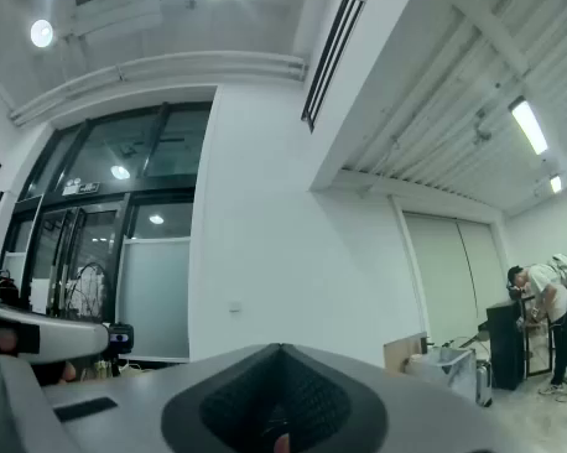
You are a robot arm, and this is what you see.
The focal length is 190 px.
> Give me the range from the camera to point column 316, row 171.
178.2 cm
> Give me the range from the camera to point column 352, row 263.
172.2 cm
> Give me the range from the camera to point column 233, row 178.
189.0 cm
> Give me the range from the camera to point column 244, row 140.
216.8 cm
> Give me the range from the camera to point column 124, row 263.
162.1 cm
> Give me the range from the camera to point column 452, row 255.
226.3 cm
